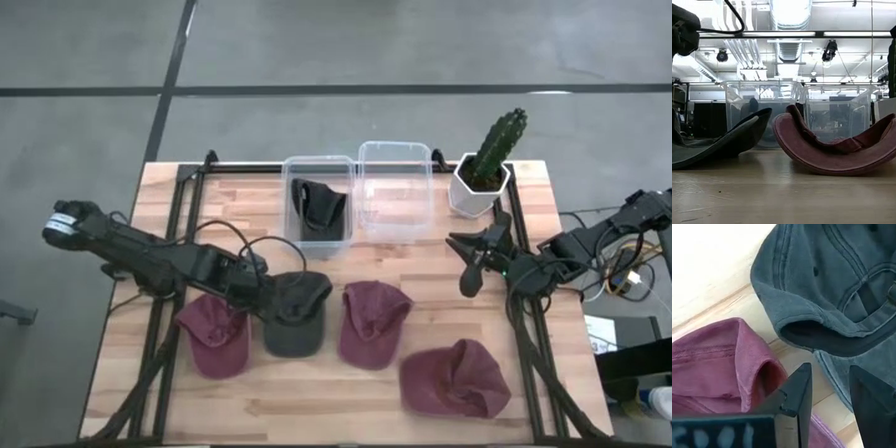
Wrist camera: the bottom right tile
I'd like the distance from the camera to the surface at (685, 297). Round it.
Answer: ~7 inches
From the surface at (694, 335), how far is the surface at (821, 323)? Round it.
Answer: ~4 inches
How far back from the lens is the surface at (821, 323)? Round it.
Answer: ~5 inches
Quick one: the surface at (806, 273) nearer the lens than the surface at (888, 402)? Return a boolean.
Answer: false
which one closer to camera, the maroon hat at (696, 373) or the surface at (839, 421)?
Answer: the maroon hat at (696, 373)
